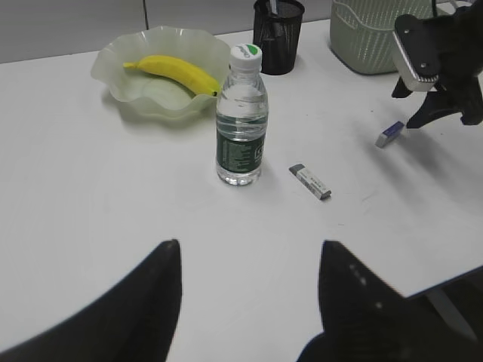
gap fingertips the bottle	290 mm
